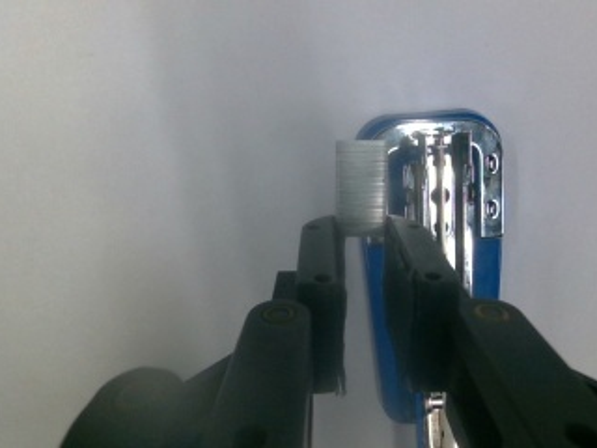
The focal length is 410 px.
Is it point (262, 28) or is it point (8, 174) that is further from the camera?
point (8, 174)

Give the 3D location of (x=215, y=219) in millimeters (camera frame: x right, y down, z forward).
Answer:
(-36, -2, 179)

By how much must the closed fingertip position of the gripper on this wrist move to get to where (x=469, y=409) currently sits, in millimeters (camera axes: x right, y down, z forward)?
(12, 22, -48)

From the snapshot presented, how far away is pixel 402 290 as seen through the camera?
0.277 ft

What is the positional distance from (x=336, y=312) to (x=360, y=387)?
0.123 meters

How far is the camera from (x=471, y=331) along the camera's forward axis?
65mm

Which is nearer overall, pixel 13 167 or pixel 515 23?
pixel 515 23

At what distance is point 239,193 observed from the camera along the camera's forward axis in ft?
0.575

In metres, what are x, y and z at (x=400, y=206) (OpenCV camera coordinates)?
(0.038, -0.007, 0.149)

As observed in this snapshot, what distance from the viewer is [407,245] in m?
0.088

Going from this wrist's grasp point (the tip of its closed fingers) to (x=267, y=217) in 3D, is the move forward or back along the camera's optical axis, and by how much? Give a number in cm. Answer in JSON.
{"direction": "forward", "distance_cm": 6.4}

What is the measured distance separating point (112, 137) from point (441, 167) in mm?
137

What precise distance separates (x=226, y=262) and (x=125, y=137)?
69 mm

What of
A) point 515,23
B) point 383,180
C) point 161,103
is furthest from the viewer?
point 161,103

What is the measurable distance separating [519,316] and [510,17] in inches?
5.19

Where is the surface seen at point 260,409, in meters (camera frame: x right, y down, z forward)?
(-0.005, 0.023, 0.051)

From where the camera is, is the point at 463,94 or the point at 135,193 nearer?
the point at 463,94

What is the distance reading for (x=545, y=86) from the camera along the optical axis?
151 millimetres

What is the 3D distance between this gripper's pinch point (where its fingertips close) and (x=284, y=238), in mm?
68

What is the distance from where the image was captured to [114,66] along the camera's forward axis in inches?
6.79

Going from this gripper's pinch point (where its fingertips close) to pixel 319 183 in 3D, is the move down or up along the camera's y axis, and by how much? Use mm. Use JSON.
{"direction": "up", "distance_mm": 25}

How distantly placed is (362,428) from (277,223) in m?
0.104

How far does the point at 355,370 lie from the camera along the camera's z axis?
0.598 feet

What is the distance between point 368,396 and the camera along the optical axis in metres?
0.184

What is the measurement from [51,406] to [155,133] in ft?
0.482

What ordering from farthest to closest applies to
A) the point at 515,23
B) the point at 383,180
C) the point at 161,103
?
the point at 161,103
the point at 515,23
the point at 383,180

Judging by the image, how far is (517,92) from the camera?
0.501 feet
